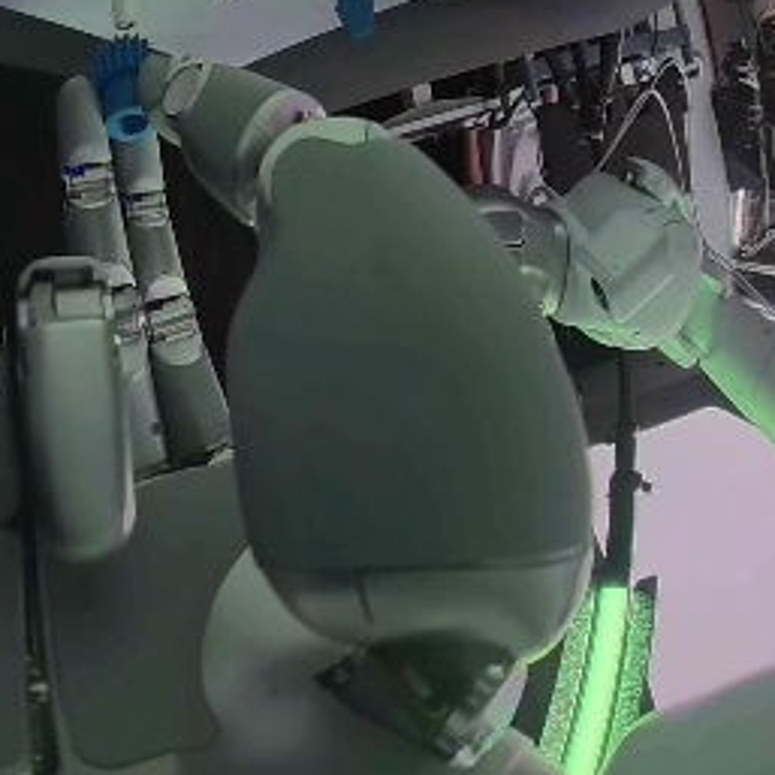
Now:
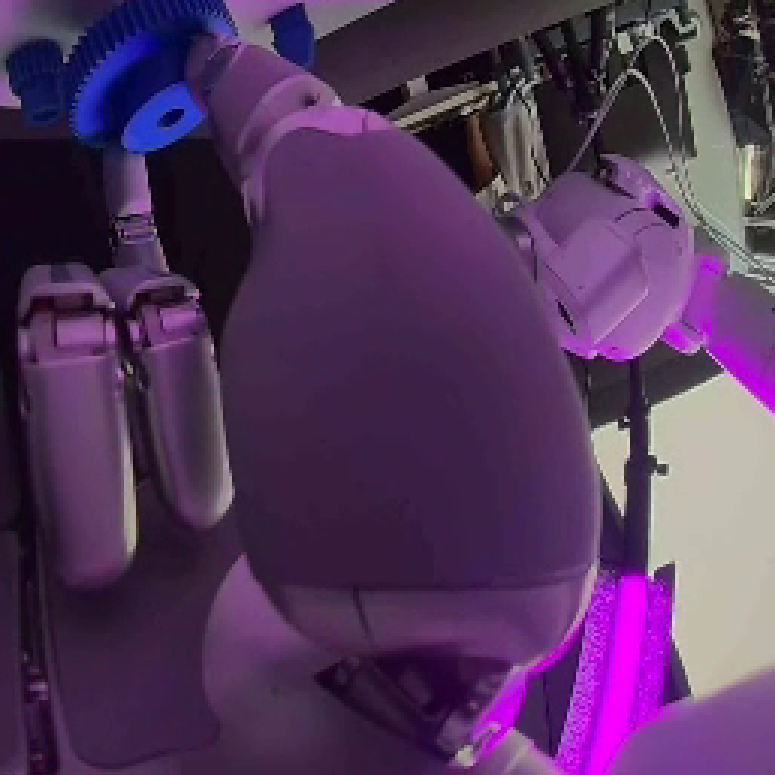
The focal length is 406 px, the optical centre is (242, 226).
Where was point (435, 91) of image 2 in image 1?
[440, 101]
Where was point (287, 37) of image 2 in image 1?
[350, 4]
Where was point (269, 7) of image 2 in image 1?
out of view
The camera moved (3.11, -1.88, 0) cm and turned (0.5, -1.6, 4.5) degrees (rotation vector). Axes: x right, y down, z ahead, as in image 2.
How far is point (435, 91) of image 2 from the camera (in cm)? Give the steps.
In image 1: (440, 101)
Lens distortion: too large to triangulate
Depth by eye ≈ 139.6 cm
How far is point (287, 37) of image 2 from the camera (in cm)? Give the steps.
In image 1: (350, 4)
Lens distortion: too large to triangulate
Depth by eye ≈ 19.1 cm
